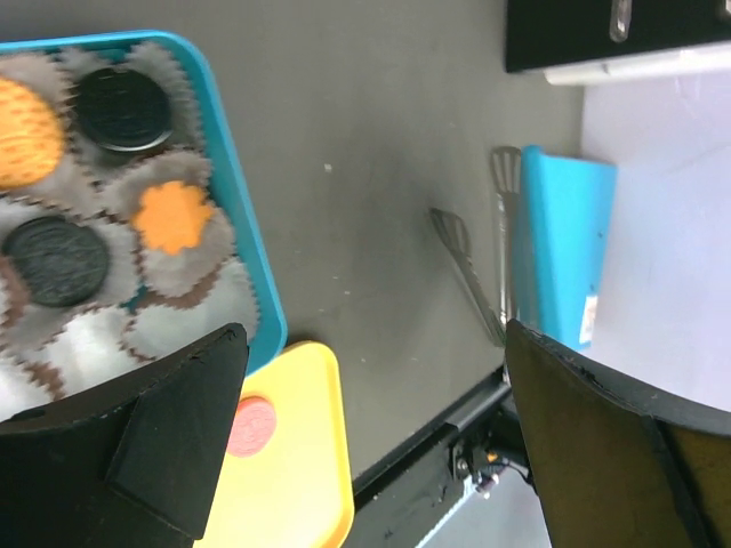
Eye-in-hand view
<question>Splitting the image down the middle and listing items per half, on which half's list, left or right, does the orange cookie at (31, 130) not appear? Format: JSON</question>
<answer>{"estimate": "right"}</answer>
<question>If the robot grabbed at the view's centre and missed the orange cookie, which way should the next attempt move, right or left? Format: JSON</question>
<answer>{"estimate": "left"}</answer>
